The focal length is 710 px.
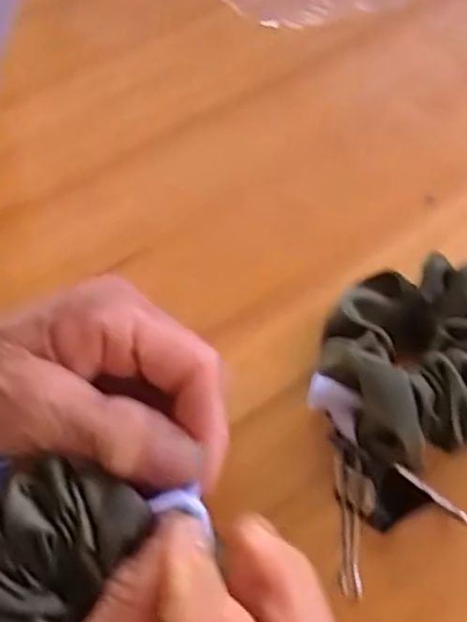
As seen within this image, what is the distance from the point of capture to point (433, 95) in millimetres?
348

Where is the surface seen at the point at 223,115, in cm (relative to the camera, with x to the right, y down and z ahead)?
(-0.5, -10.1, 35.9)

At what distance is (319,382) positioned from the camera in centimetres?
23.7

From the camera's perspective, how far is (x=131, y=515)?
8.23 inches

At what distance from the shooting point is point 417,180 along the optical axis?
32.8cm

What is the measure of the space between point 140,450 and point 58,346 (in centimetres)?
4.1

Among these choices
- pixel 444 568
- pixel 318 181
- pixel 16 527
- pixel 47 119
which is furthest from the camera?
pixel 47 119

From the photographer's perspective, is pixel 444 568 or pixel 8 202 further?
pixel 8 202

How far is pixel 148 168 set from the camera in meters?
0.351

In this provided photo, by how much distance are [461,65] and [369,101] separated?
6.0cm

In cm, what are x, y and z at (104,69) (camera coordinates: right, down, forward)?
(-7.0, -13.2, 38.5)

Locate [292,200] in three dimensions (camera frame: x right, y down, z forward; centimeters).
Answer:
(2.8, -5.3, 33.3)

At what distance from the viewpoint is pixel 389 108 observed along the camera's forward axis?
0.350 meters

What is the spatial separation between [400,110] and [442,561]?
21.3cm

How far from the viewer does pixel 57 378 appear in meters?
0.218

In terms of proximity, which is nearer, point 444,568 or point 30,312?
point 30,312

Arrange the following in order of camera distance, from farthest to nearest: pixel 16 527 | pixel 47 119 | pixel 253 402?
pixel 47 119, pixel 253 402, pixel 16 527

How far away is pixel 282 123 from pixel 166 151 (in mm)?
60

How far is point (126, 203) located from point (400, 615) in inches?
8.39

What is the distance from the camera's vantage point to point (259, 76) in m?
0.367

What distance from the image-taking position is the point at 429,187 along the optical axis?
325 mm

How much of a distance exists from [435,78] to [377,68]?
0.030 metres
